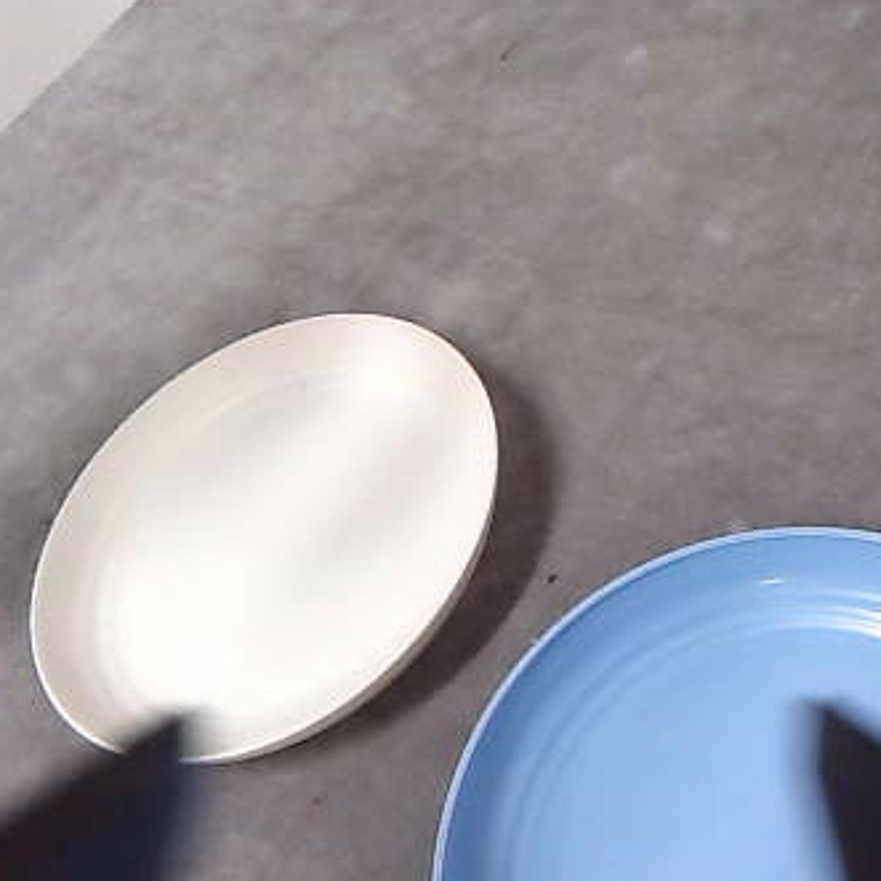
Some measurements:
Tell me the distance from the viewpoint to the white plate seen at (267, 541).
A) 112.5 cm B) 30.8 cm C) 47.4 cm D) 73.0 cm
C
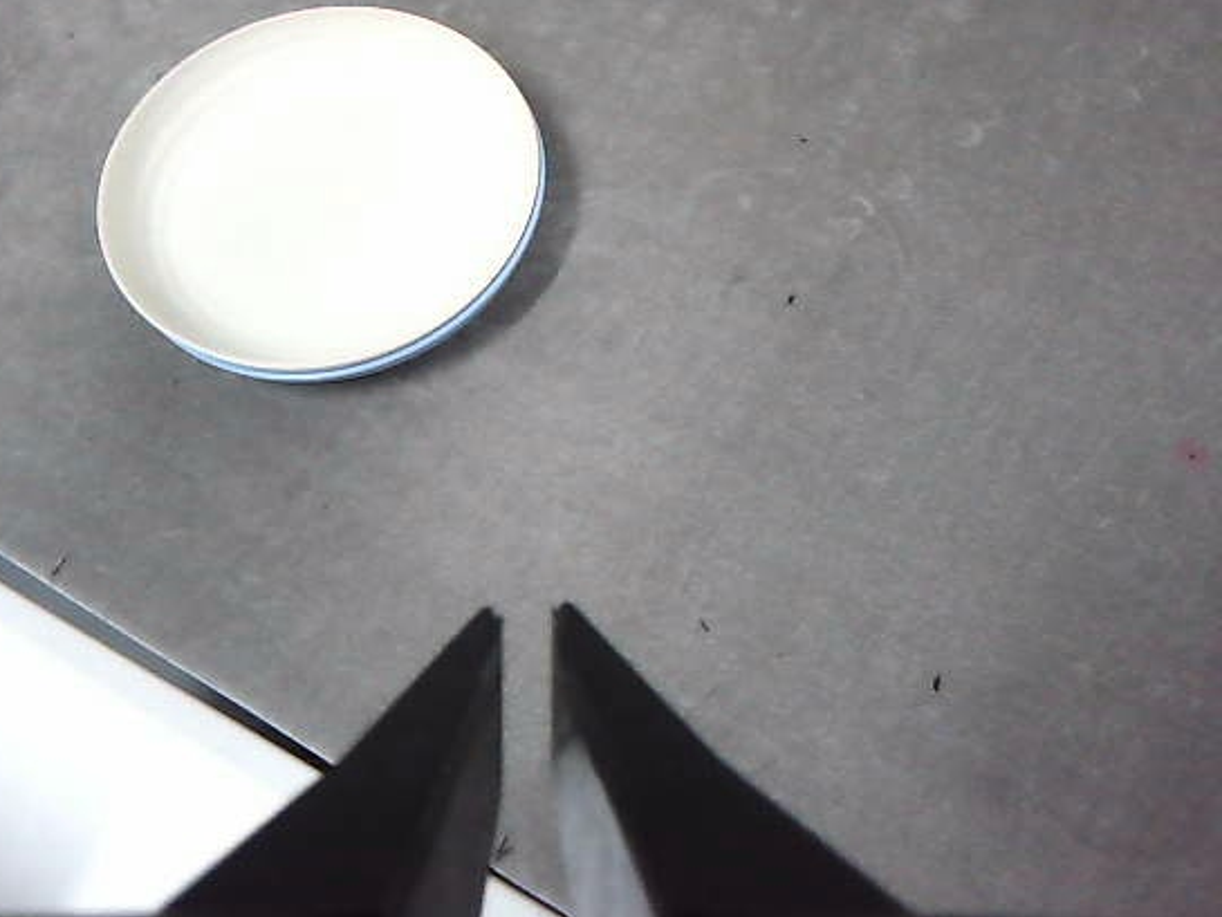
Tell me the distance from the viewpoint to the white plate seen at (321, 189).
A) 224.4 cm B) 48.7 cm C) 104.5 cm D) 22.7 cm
B
